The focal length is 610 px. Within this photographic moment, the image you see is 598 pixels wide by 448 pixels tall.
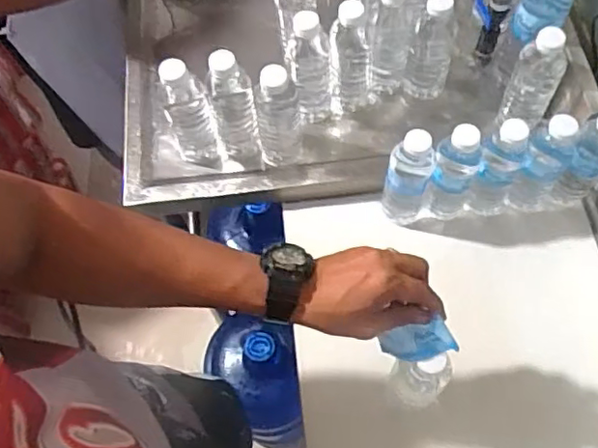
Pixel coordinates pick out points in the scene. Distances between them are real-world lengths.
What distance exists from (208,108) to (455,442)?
0.53 meters

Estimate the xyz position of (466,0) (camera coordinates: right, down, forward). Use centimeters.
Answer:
(26.8, -35.9, 96.8)

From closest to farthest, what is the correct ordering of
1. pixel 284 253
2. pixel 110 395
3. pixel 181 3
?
pixel 110 395
pixel 284 253
pixel 181 3

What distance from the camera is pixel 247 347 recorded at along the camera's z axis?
3.856 ft

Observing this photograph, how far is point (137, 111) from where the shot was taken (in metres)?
0.90

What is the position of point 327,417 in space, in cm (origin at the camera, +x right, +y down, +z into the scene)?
(3.4, 23.4, 73.3)

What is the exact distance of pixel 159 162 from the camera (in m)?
0.86

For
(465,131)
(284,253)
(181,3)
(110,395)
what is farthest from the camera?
(181,3)

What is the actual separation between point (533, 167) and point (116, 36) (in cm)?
76.1

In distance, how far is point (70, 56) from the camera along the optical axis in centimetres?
109.4

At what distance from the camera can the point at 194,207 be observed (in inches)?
33.48

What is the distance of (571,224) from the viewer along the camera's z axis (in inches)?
33.04

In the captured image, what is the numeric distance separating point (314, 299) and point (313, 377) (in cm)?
23.5

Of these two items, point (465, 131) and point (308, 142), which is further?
point (308, 142)

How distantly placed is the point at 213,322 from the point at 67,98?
0.56 m

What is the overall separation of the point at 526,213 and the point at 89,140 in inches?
35.84

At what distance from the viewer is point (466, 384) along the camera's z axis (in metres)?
0.75

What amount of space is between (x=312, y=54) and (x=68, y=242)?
0.41 metres

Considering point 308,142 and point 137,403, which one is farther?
point 308,142

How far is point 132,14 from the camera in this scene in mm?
990

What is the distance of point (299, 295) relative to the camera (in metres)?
0.56

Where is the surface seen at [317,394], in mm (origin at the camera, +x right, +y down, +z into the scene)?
(23, 209, 746)
